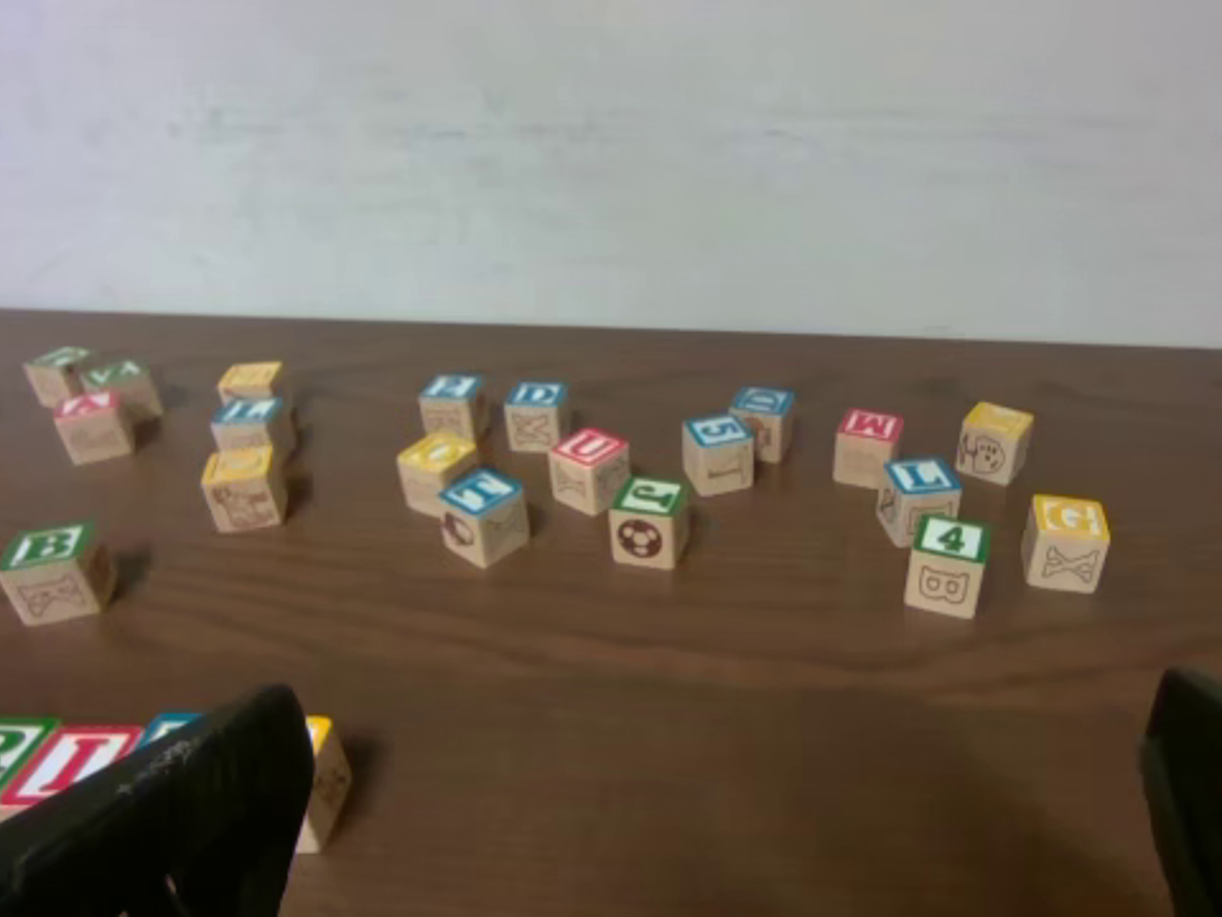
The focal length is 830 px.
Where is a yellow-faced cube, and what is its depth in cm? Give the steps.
Position in the image: (441, 457)
Endpoints: (407, 502), (454, 435)
Size in pixels = √((454 - 407)² + (502 - 435)²) = 82 px
Real size ≈ 4.1 cm
Depth = focal length · real size / size in pixels = 830 · 4.1 / 82 = 41.5 cm
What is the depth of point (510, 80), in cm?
55.3
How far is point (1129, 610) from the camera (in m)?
0.361
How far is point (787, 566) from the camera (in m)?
0.387
